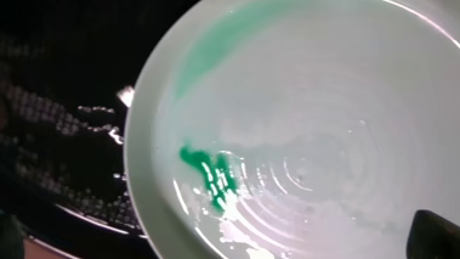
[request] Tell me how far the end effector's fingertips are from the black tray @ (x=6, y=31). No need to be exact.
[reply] Roughly 17 cm
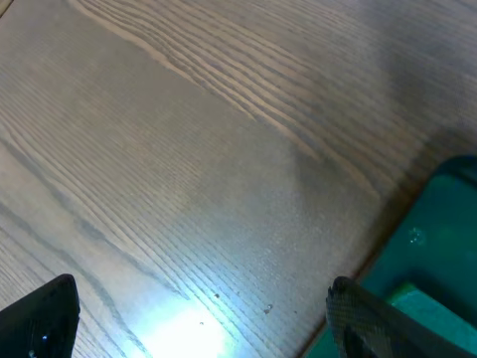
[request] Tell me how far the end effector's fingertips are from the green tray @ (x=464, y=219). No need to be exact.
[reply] Roughly 28 cm
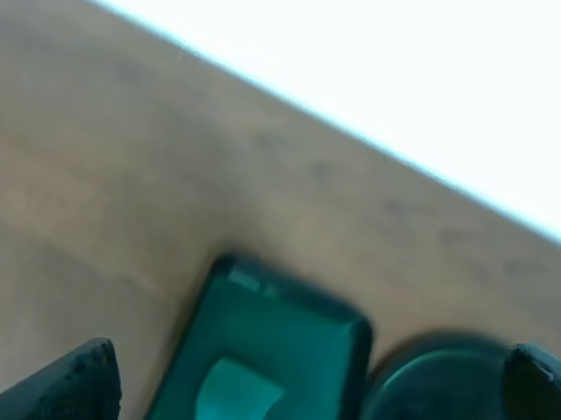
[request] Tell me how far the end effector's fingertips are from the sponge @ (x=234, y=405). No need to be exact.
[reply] Roughly 39 cm
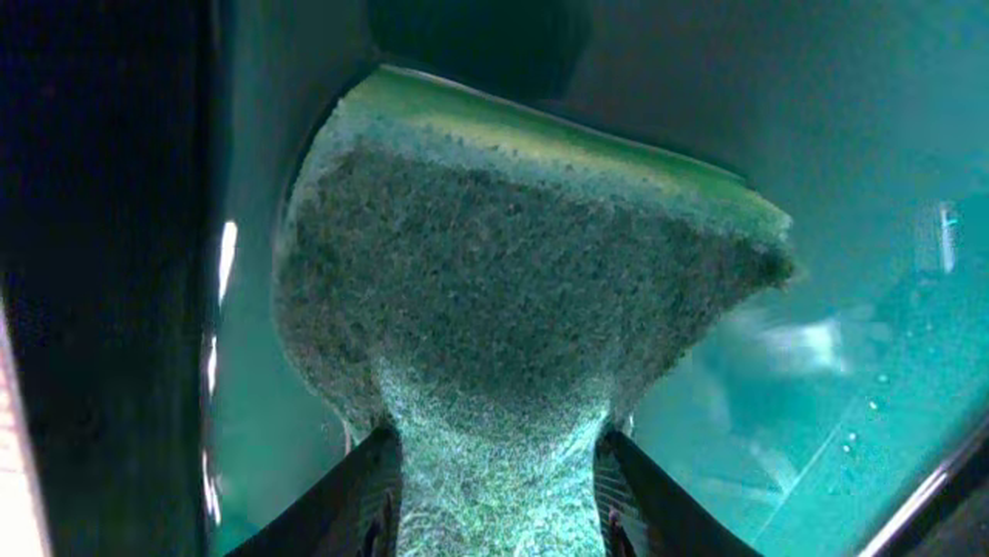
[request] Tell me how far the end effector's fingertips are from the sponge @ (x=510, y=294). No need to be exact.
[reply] Roughly 4 cm
